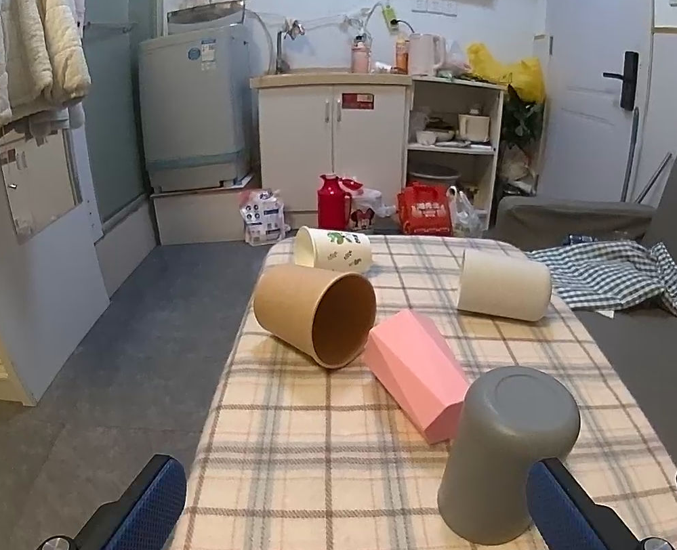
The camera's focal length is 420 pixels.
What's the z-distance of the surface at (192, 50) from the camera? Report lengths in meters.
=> About 1.63 m.
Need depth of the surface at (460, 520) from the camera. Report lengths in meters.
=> About 0.22 m.
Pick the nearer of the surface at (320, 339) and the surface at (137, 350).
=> The surface at (320, 339) is closest.
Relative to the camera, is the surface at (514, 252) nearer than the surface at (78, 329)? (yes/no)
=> Yes.
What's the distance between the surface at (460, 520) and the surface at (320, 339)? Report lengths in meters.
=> Roughly 0.23 m in a straight line.
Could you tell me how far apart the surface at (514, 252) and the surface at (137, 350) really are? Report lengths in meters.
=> About 1.17 m, straight-line.
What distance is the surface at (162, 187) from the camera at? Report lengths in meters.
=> It's about 1.95 m away.
